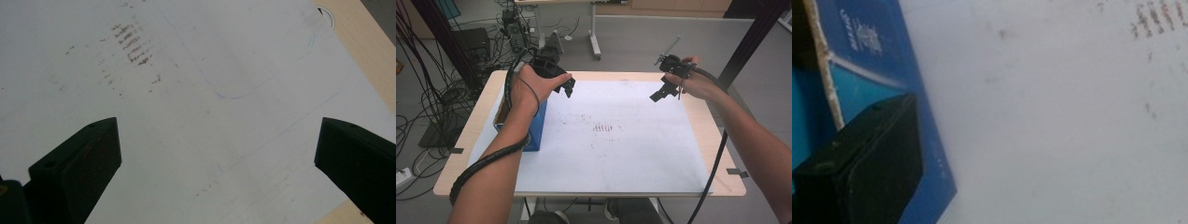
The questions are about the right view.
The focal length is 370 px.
Depth ordering question: the point at x=996, y=55 in front of the blue box at x=869, y=45 relative to the camera? Write 1 for yes and 0 for no.
0
What is the depth value of the point at x=1166, y=78? Use cm.
31.4 centimetres
Estimate how far the point at x=959, y=75 lies from the blue box at x=869, y=45 in the physical scene. Use cm.
11.3 centimetres
Would you say the point at x=959, y=75 lies more than 60 centimetres from where the camera is? Write 1 for yes and 0 for no.
0
Less than 50 centimetres between the lens and the point at x=935, y=172? Write 1 for yes and 0 for no.
1
What's the depth to the point at x=884, y=40? Use cm.
25.4 centimetres
What is the true 3D distance from the point at x=884, y=40 to the point at x=959, y=223? Use cm.
17.3 centimetres
